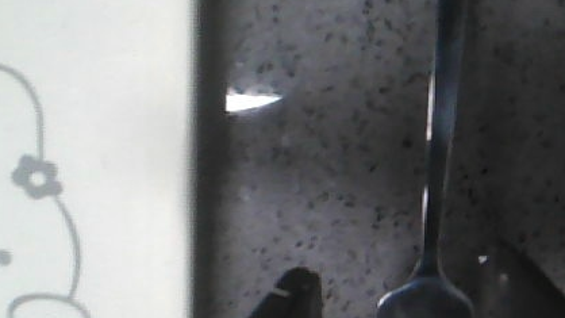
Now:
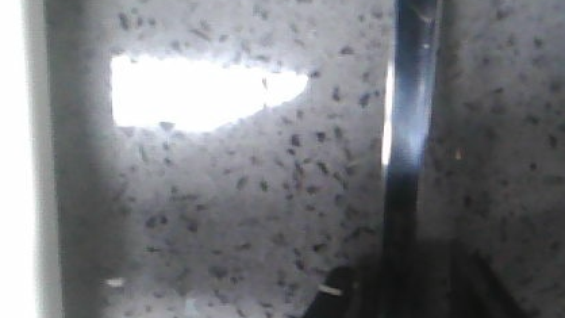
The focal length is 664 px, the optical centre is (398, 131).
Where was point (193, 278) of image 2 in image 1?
[291, 167]
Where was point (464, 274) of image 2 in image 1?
on the gripper
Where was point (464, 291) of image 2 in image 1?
on the gripper
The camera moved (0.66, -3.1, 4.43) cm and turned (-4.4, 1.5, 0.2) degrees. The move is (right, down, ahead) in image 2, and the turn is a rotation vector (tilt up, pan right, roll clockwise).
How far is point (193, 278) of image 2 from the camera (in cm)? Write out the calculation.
Match in image 1: (291, 167)
Lens distortion: small
Without the rotation = (291, 167) rotated by (4.4, -1.5, -0.2) degrees = (273, 116)
Shift in y = 116 - 278 = -162 px
Pixels from centre = 116 - 131 = -15 px
Depth = (focal length · move down - pixels from centre · move ahead) / shift = (664 · (-3.1) - (-15) · 4.43) / (-162) = (-2058.4 - (-66.45)) / (-162) = -1991.95 / (-162) = 12.3 cm
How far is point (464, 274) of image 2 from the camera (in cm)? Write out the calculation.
Match in image 1: it moves with the camera, so can't triangulate
Depth ≈ 10.8 cm
